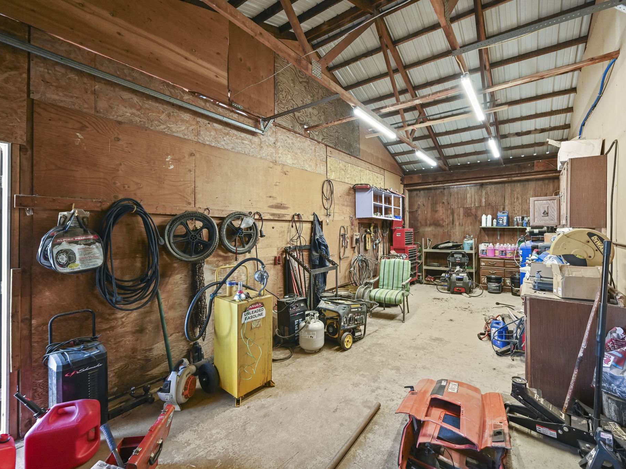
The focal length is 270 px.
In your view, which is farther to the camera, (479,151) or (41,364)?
(479,151)

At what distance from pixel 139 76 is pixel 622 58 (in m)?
4.69

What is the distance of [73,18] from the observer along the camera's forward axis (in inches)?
96.5

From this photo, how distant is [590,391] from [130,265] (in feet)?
13.8

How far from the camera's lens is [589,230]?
7.54ft

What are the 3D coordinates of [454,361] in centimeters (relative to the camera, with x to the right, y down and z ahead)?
(170, 152, 315)

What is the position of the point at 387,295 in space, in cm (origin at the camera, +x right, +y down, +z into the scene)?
(130, 106, 464)

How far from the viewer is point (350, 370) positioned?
307 centimetres

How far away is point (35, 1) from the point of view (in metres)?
2.27

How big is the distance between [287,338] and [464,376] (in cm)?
213

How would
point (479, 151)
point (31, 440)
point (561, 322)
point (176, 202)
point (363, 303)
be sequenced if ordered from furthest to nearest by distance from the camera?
point (479, 151)
point (363, 303)
point (176, 202)
point (561, 322)
point (31, 440)

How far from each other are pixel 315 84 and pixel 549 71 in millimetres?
3678

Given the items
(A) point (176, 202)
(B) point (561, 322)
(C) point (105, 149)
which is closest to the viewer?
(B) point (561, 322)

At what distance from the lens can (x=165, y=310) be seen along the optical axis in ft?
10.1

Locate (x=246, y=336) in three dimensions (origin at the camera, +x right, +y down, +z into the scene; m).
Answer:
(-0.62, 0.96, 2.59)

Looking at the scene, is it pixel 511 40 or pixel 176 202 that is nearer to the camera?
pixel 176 202

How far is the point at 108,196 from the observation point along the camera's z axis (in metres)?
2.67

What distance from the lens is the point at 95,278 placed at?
8.31ft

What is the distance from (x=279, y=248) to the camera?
4.49 meters

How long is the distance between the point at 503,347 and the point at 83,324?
4636 mm

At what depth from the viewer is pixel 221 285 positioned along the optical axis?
293cm

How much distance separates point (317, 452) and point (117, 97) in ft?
11.6

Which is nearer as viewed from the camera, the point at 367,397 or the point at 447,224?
the point at 367,397
